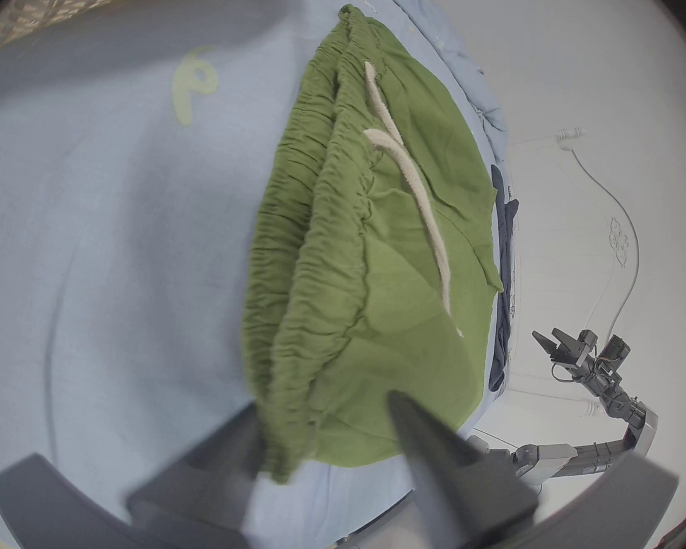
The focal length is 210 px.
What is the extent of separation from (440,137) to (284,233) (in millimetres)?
169

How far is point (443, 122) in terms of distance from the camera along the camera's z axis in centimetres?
15.2

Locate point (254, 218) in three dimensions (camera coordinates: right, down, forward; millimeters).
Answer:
(-38, -25, 88)

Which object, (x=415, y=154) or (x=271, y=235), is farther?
(x=415, y=154)

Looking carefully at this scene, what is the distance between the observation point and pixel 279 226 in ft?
0.293

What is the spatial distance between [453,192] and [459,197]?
1.5cm

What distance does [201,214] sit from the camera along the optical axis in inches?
2.85

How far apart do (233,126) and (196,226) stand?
0.165 ft

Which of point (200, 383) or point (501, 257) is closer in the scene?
point (200, 383)

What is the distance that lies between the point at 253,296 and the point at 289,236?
0.030 meters

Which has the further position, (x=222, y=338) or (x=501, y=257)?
(x=501, y=257)

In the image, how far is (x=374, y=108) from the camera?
0.115m

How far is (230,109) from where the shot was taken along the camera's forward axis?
7.8 cm

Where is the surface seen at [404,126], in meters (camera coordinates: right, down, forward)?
(0.046, -0.108, 0.137)

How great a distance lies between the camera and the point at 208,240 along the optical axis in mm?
74

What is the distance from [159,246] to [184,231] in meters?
0.011

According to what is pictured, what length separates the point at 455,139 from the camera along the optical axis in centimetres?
17.3

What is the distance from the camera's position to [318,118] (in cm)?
9.7

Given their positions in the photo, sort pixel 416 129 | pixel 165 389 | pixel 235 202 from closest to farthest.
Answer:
pixel 165 389
pixel 235 202
pixel 416 129

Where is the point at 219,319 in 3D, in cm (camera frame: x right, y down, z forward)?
(-4.9, 1.7, 7.6)

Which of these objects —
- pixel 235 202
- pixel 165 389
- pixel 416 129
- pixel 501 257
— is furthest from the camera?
pixel 501 257

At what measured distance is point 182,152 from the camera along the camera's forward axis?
66mm

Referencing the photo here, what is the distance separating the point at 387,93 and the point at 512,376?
43.48 inches
